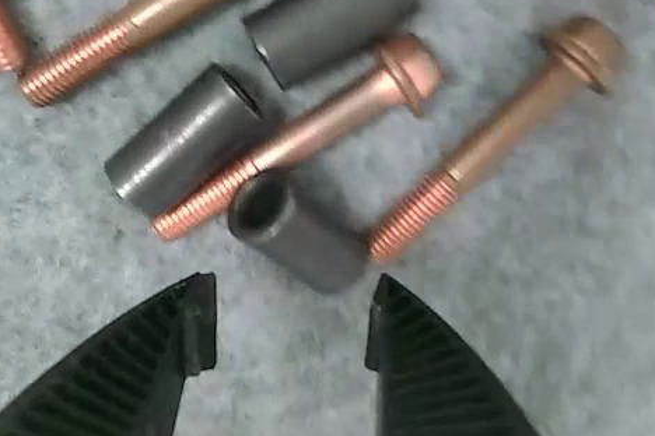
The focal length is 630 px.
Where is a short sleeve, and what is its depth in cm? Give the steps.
Position in the image: (280, 231)
Edges: (276, 264), (323, 205)
Size in the image = sqrt((323 - 276)^2 + (264 - 205)^2) = 75 px
Real size: about 1.8 cm
Depth = focal length * real size / size in the image = 630 * 1.8 / 75 = 15.1 cm
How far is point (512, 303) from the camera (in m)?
0.18
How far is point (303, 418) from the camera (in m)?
0.19
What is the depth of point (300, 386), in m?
0.18
